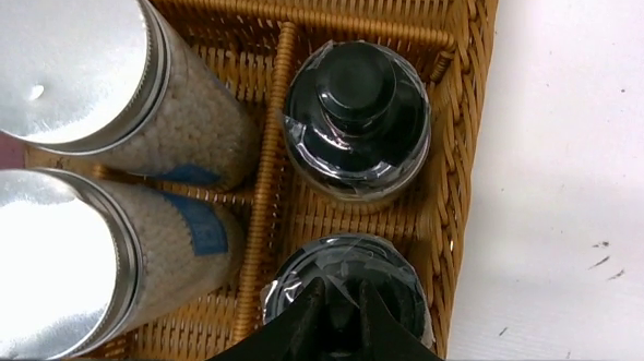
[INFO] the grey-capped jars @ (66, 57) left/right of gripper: left
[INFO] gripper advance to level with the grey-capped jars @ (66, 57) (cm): 3.4
